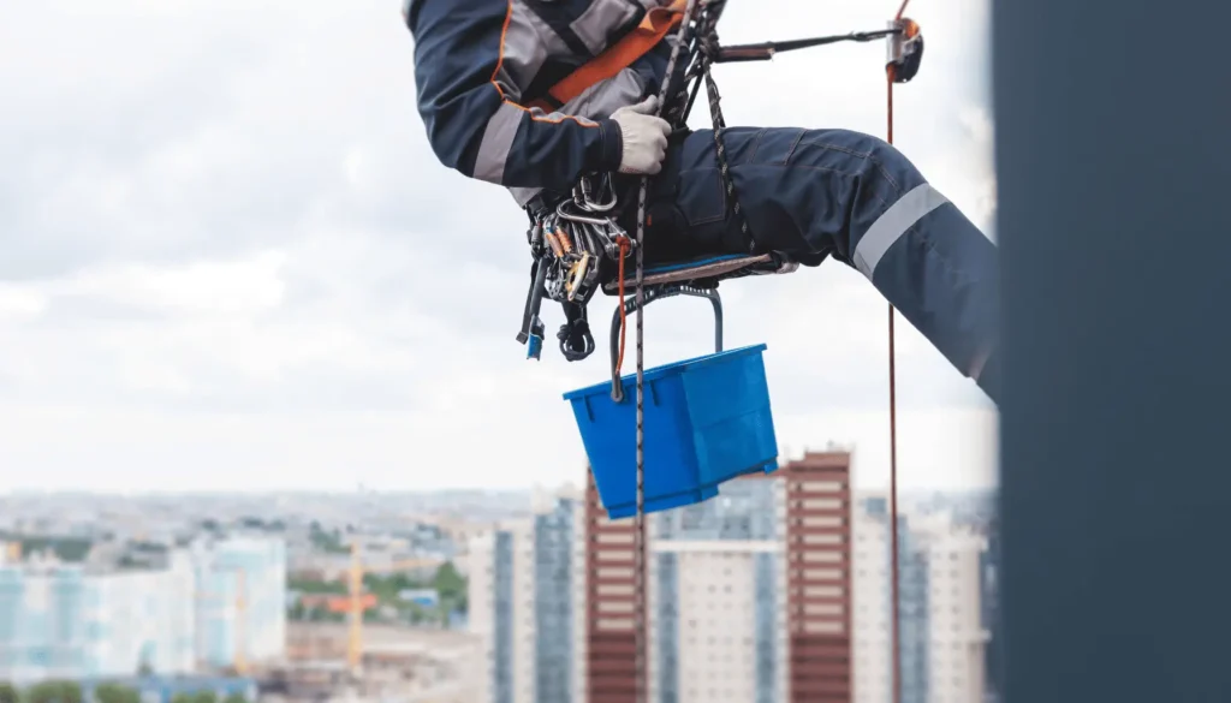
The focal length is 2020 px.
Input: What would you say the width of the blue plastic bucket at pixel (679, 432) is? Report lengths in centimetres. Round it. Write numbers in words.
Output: Thirty-nine centimetres
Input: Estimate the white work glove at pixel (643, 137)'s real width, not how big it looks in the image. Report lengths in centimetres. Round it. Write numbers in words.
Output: Nine centimetres
